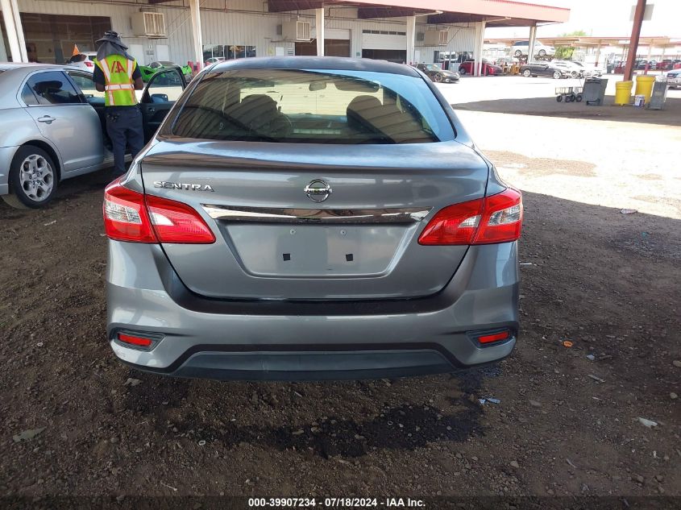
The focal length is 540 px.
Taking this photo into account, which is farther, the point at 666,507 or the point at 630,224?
the point at 630,224

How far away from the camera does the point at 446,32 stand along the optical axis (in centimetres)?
4675

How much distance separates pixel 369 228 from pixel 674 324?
2797 millimetres

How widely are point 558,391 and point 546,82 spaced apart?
44.0 m

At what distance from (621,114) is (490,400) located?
57.7 ft

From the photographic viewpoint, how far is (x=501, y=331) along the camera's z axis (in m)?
2.25

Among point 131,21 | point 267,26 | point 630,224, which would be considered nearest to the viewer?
point 630,224

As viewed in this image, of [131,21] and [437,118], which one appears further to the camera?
[131,21]

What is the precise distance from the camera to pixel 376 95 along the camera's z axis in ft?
10.1

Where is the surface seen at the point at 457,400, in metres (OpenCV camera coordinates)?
(0.61, 0.76, 2.84)

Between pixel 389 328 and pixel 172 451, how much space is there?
1.17m

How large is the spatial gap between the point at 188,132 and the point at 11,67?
447cm

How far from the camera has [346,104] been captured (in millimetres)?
3102

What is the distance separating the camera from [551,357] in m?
3.30

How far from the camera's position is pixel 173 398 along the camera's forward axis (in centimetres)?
282

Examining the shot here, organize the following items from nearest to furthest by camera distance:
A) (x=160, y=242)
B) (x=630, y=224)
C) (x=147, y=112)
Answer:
(x=160, y=242), (x=630, y=224), (x=147, y=112)

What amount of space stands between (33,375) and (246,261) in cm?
174

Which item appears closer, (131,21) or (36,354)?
(36,354)

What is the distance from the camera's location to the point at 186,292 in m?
2.14

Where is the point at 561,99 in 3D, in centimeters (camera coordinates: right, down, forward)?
(878, -618, 2159)

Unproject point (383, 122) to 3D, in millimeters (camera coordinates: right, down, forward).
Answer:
(219, -682, 2787)

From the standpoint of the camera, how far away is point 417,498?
7.25 ft

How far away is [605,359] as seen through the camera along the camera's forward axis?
3275 millimetres
